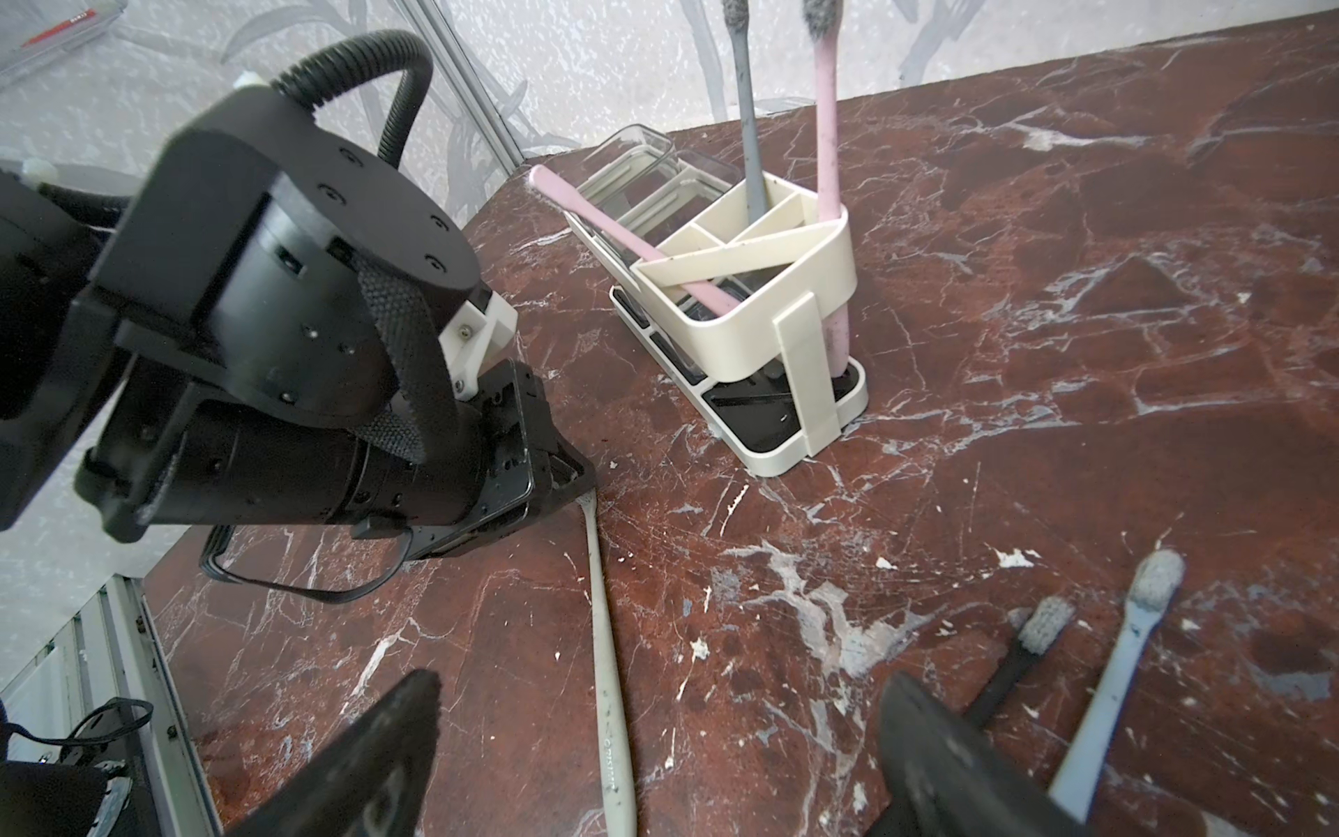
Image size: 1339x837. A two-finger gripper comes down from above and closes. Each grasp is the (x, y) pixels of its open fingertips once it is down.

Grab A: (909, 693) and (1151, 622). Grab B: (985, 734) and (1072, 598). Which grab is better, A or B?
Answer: B

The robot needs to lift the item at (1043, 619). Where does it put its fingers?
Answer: [[1006, 793], [1040, 549]]

